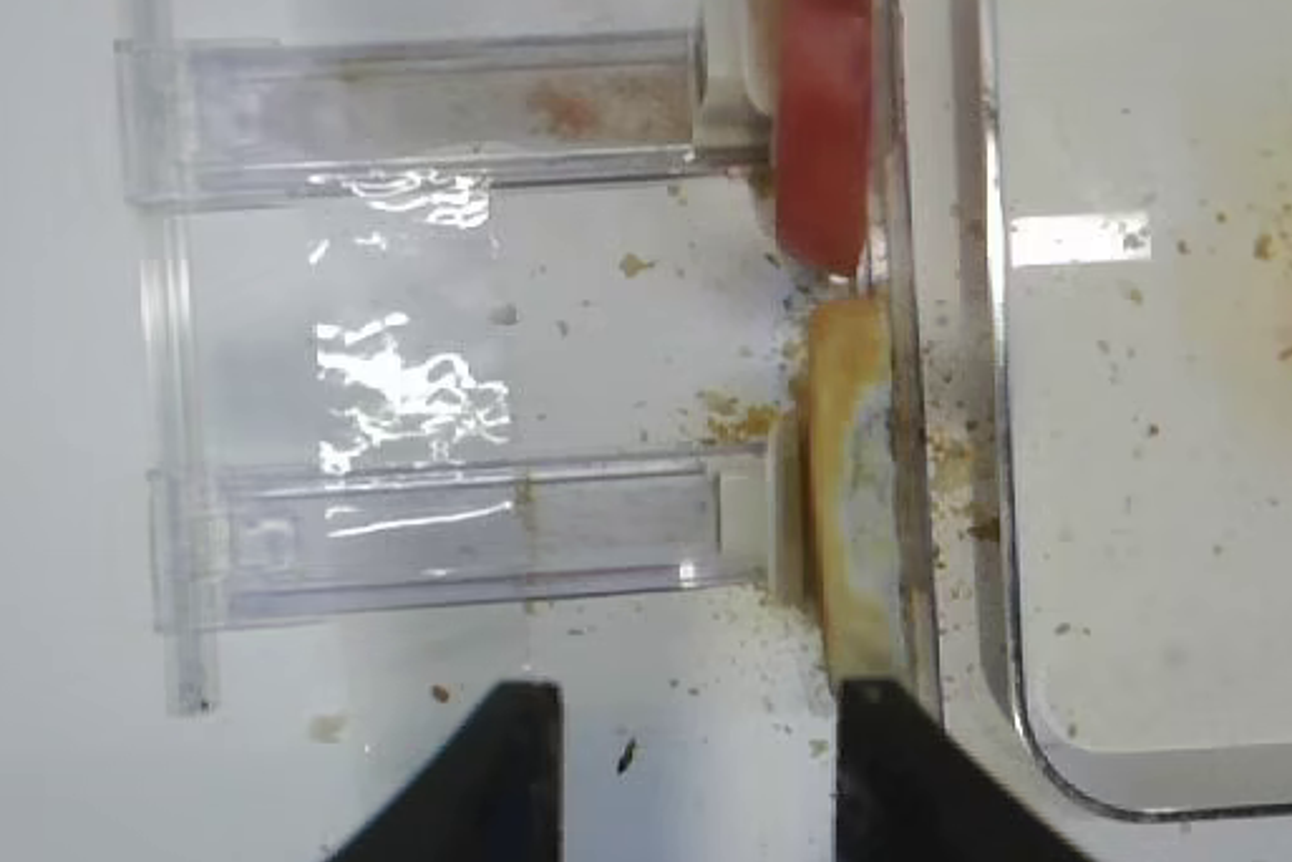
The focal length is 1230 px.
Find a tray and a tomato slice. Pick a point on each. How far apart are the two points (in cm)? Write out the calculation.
Tray: at (1255, 603), depth: about 30.5 cm
Tomato slice: at (824, 44), depth: about 23.5 cm
Difference in the image plane: about 16.0 cm
Depth difference = 30.5 - 23.5 = 7.0 cm
Distance = sqrt(difference in the image plane^2 + depth difference^2) = sqrt(16.0^2 + 7.0^2) = 17.5 cm
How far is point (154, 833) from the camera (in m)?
0.297
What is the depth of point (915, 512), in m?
0.304
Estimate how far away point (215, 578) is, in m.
0.298
